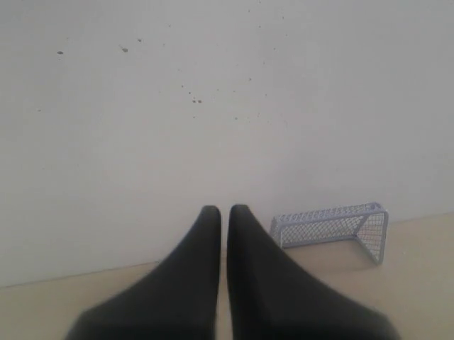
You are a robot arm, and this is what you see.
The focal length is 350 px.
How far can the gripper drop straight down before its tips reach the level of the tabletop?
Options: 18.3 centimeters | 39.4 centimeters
39.4 centimeters

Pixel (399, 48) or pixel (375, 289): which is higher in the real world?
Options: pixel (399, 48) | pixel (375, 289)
pixel (399, 48)

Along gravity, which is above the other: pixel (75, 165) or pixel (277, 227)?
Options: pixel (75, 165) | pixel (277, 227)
pixel (75, 165)

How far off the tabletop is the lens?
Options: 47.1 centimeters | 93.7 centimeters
47.1 centimeters

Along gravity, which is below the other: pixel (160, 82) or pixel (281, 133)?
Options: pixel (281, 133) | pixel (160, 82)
pixel (281, 133)

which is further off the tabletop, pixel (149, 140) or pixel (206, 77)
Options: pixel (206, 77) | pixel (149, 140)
pixel (206, 77)

